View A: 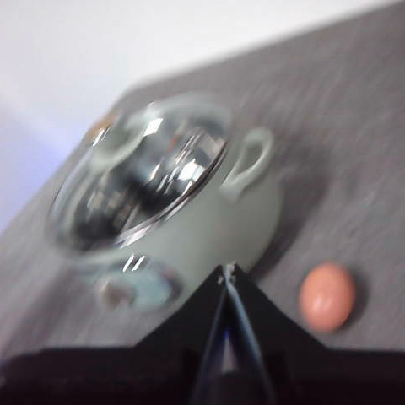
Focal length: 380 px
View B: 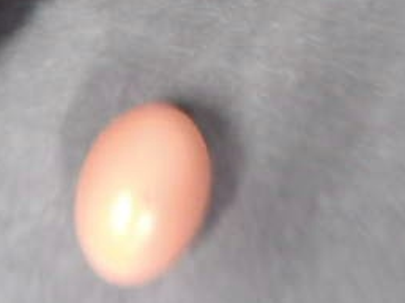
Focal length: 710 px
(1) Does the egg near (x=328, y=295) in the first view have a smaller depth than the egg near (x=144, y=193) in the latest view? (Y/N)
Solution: N
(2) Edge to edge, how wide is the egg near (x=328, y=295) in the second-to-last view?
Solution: 4.8 centimeters
